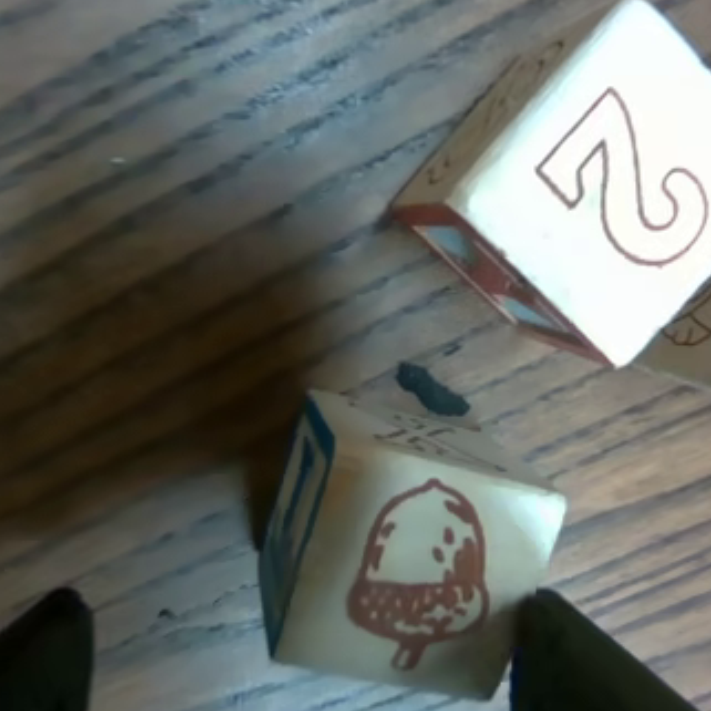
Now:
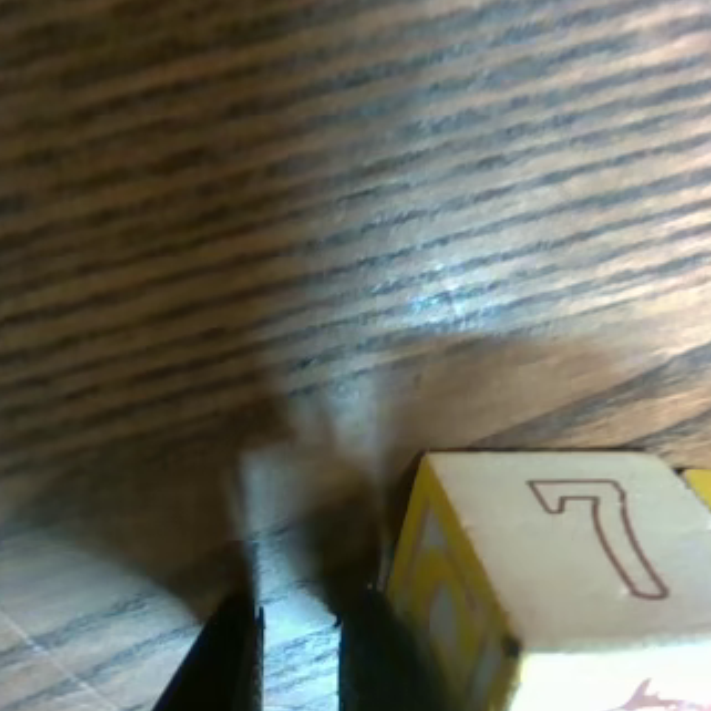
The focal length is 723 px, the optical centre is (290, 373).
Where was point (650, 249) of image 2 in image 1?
out of view
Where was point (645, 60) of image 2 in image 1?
out of view
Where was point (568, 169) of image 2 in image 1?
out of view
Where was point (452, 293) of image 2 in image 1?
out of view
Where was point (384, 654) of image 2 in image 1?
on the gripper
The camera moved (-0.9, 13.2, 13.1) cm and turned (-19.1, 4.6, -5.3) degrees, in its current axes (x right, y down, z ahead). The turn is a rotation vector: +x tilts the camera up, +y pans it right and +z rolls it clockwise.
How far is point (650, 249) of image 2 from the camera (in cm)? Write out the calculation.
Match in image 1: out of view, so can't triangulate
Depth by eye ≈ 7.5 cm
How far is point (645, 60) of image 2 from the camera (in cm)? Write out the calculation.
Match in image 1: out of view, so can't triangulate
Depth by eye ≈ 6.5 cm
